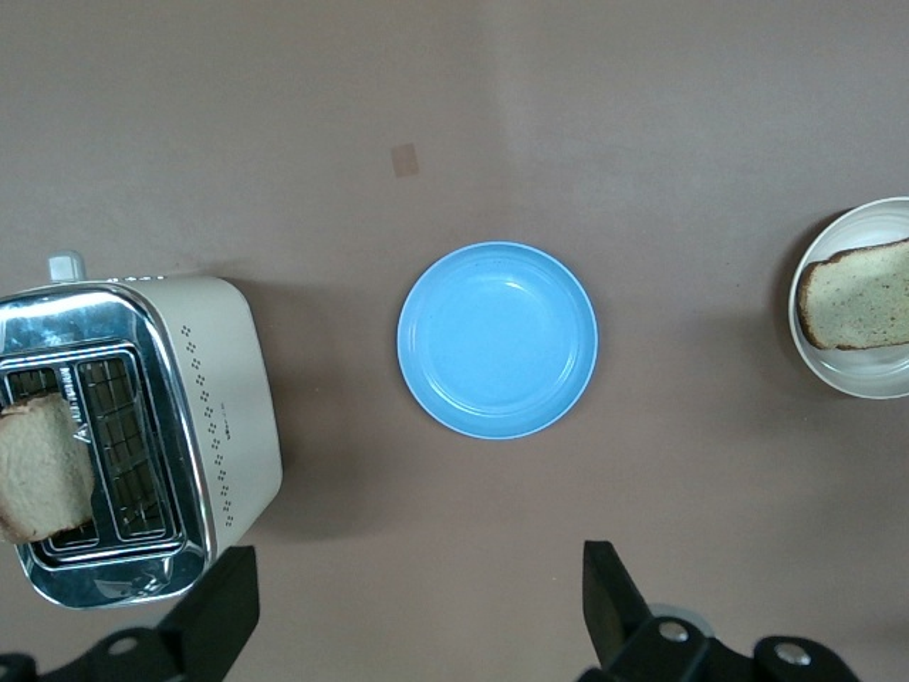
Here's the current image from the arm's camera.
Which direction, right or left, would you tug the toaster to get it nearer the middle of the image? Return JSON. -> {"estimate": "right"}
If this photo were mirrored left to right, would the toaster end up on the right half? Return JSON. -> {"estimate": "yes"}
